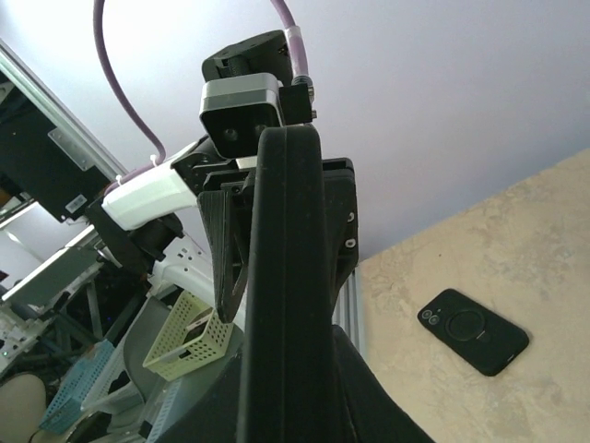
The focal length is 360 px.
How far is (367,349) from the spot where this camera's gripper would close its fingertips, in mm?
546

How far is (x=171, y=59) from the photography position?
2.229 feet

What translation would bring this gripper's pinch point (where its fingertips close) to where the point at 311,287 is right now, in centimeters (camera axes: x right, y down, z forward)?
(0.2, -2.2, -3.7)

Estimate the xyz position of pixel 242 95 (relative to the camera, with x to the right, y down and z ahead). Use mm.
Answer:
(-27, -65, 189)

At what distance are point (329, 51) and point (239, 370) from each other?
0.66m

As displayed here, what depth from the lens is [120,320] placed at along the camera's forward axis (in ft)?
11.04

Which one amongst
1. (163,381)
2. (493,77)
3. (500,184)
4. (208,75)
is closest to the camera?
(208,75)

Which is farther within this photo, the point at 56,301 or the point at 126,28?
the point at 56,301

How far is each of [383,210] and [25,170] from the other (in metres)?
0.80

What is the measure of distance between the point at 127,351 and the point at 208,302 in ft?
2.10

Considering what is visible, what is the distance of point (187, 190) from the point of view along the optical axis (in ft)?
1.23

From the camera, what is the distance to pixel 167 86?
0.71m

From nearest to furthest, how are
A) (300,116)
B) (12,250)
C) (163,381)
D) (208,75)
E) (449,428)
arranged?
(300,116) → (208,75) → (449,428) → (163,381) → (12,250)

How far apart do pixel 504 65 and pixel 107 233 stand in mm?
690

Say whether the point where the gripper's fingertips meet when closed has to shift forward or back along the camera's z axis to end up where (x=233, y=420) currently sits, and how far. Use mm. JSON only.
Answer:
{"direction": "back", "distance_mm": 43}

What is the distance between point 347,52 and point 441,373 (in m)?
0.54

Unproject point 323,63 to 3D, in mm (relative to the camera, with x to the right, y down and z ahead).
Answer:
(50, -282, 649)

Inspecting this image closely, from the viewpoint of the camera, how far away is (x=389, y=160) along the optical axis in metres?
0.73

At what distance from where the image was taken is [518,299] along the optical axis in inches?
19.29

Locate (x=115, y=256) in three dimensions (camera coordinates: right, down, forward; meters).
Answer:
(-0.250, 0.051, 0.500)

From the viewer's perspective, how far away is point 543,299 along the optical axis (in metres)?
0.47

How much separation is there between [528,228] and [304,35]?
494mm

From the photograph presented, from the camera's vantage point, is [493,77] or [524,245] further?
[493,77]

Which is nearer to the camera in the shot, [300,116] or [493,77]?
[300,116]

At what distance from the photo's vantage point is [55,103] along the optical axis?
2.516 ft

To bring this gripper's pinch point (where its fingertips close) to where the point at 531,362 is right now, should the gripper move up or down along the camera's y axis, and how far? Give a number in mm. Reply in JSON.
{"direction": "down", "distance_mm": 134}

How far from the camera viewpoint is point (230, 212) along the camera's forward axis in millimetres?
216
